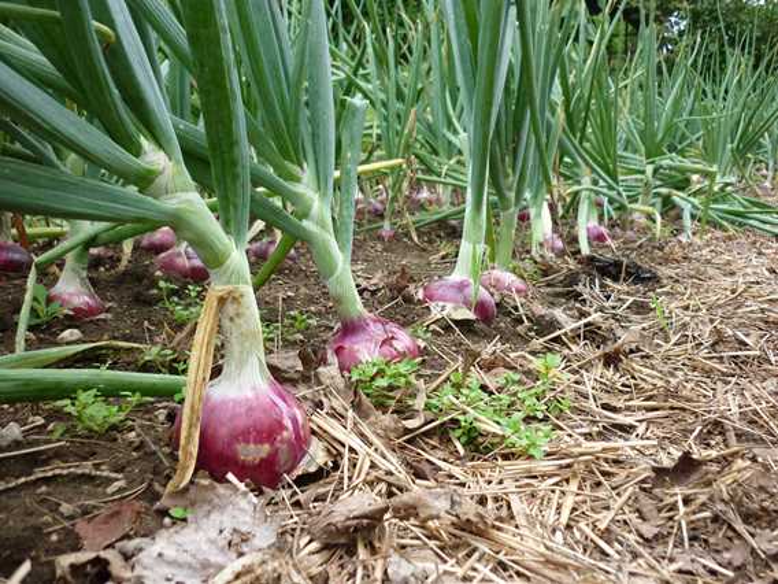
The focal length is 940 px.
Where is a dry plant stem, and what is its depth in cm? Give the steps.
Location: (197, 385)
Edge pixels: (173, 492), (217, 287)
Size in pixels = √((217 − 173)² + (492 − 287)²) = 210 px
Physical size ≈ 12.1 cm
Depth = focal length × physical size ÷ size in pixels = 940 × 12.1 ÷ 210 = 54.2 cm
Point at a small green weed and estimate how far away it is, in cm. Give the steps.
Location: (502, 409)
Edge pixels: (429, 410), (569, 403)
Size in pixels = √((569 − 429)² + (410 − 403)²) = 140 px
Physical size ≈ 10.1 cm
Depth = focal length × physical size ÷ size in pixels = 940 × 10.1 ÷ 140 = 67.8 cm
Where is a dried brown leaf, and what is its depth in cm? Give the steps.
Location: (348, 518)
Edge pixels: (311, 532), (385, 503)
Size in pixels = √((385 − 311)² + (532 − 503)²) = 79 px
Physical size ≈ 4.5 cm
Depth = focal length × physical size ÷ size in pixels = 940 × 4.5 ÷ 79 = 53.5 cm
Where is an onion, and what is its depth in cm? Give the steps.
Location: (249, 407)
Edge pixels: (244, 257), (258, 484)
Size in pixels = √((258 − 244)² + (484 − 257)²) = 227 px
Physical size ≈ 13.7 cm
Depth = focal length × physical size ÷ size in pixels = 940 × 13.7 ÷ 227 = 56.7 cm
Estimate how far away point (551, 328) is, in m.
0.882
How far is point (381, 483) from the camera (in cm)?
58.9
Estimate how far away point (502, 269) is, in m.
0.989
